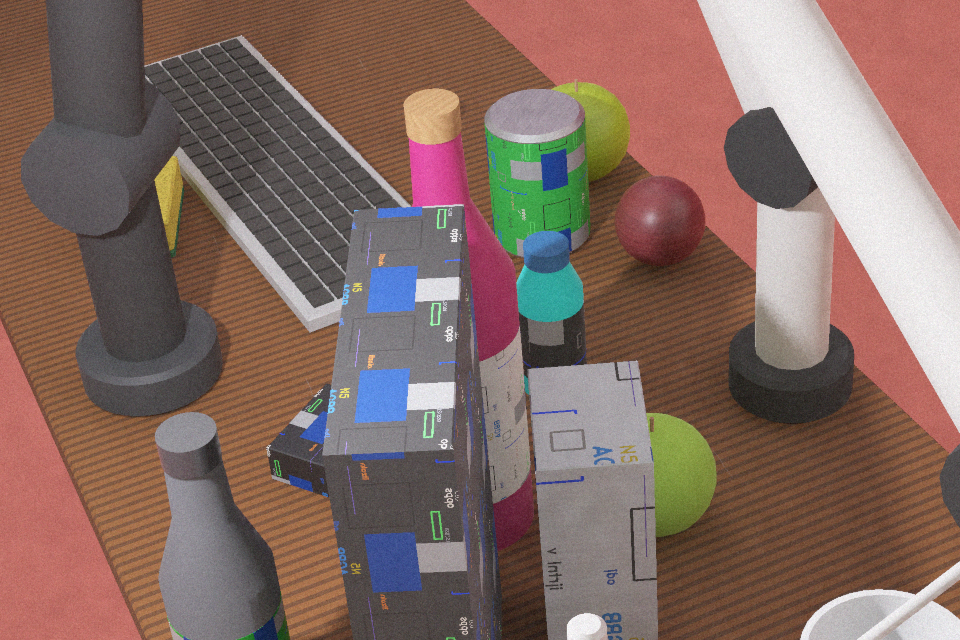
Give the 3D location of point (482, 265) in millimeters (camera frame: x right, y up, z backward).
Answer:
(1, 30, -1026)

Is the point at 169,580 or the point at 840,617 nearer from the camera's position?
the point at 840,617

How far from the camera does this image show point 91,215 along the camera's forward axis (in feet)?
3.855

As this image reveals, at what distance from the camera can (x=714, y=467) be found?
44.02 inches

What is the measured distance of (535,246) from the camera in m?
1.197

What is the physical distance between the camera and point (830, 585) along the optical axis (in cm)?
109.4

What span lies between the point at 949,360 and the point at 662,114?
1.932 meters

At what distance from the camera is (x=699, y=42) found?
292.4cm

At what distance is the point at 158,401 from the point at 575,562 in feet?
1.298

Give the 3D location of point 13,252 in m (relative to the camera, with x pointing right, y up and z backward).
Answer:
(-0.367, 0.053, -1.446)

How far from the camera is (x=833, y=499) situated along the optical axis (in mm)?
1153

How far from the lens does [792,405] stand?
1.199 m

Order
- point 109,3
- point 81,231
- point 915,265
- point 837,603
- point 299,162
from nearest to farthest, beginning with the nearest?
1. point 837,603
2. point 915,265
3. point 109,3
4. point 81,231
5. point 299,162

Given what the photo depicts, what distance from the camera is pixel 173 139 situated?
121.0 cm

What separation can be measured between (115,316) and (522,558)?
1.081 ft

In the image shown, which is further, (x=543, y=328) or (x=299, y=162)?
(x=299, y=162)

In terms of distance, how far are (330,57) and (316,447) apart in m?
0.574
